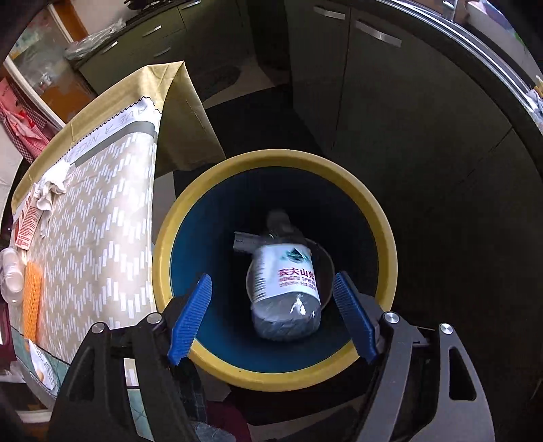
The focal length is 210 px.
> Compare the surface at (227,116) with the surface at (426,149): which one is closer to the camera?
surface at (426,149)
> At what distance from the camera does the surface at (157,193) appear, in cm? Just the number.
102.4
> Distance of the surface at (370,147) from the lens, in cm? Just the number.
49.4
